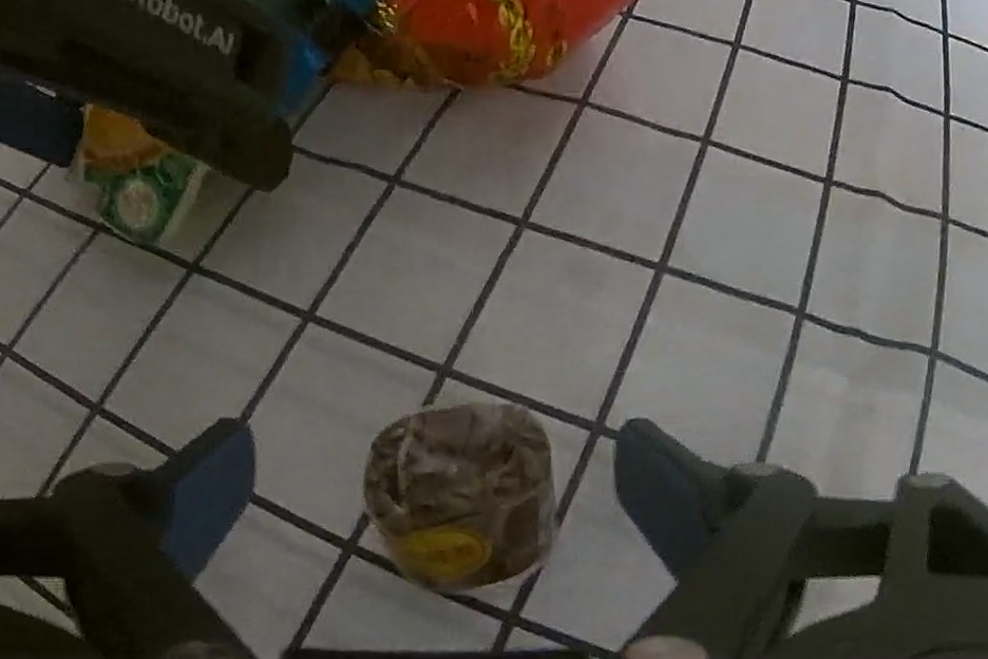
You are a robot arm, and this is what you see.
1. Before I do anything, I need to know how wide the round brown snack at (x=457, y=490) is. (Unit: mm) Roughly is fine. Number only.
32
